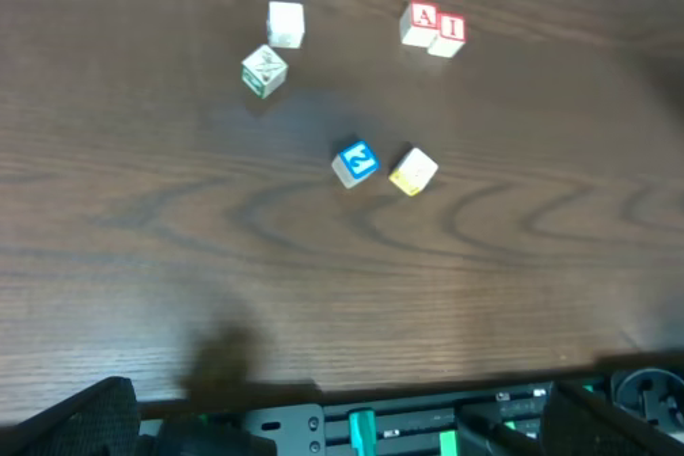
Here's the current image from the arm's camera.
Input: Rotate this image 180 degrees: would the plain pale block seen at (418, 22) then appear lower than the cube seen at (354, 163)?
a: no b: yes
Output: b
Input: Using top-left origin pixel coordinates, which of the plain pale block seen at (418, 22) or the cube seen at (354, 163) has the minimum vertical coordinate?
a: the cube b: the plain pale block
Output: b
